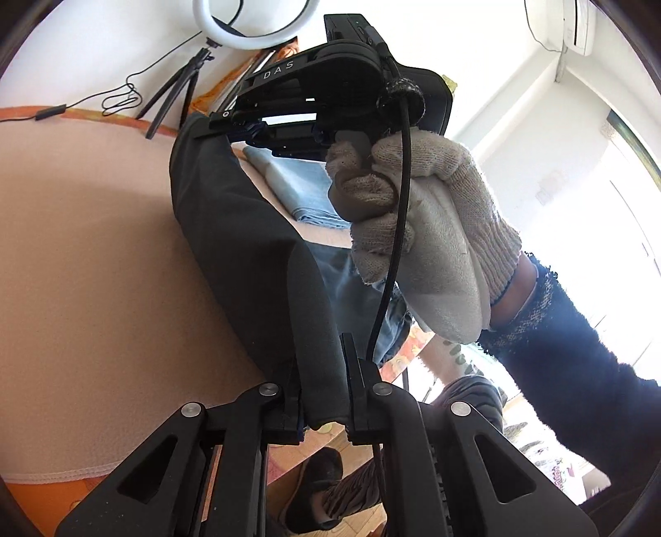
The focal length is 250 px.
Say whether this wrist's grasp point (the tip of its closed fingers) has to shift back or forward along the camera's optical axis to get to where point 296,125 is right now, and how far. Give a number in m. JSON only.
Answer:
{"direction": "forward", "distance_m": 0.024}

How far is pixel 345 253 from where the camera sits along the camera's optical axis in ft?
1.378

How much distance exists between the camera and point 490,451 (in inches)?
1.82

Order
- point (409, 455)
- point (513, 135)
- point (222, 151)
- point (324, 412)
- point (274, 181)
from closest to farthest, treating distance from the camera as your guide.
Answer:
point (409, 455) → point (324, 412) → point (222, 151) → point (274, 181) → point (513, 135)

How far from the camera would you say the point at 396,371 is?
42.7cm

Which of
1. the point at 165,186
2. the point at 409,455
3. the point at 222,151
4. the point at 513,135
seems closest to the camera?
the point at 409,455

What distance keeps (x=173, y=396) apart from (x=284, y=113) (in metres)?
0.217

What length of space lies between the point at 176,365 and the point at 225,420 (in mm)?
154

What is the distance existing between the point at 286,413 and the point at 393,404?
33mm

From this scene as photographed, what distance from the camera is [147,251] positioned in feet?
0.762

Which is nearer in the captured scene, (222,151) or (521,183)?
(222,151)

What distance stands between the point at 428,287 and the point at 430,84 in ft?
0.393

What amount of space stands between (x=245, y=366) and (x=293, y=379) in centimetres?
17.3

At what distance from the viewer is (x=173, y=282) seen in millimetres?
235

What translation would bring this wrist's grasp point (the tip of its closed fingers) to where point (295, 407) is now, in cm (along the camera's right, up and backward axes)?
(-0.9, -0.7, 5.9)

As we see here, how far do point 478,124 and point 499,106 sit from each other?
22.6cm

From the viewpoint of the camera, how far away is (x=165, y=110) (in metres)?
0.336

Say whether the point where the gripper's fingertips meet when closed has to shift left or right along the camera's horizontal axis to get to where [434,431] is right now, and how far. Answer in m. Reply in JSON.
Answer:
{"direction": "right", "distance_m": 0.033}

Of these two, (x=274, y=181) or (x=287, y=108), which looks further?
(x=274, y=181)

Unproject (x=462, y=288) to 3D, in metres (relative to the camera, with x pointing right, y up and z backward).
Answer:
(0.077, -0.008, -0.130)

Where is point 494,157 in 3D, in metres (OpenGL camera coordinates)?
(1.194, 0.829, -1.376)

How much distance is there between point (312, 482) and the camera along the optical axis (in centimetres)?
45.0

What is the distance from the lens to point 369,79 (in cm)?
9.6

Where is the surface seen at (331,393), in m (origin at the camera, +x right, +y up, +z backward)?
(0.001, -0.038, -0.075)

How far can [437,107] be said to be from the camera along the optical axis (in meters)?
0.109

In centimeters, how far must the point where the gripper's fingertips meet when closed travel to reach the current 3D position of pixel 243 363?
14.3

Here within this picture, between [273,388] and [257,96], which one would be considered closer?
[273,388]
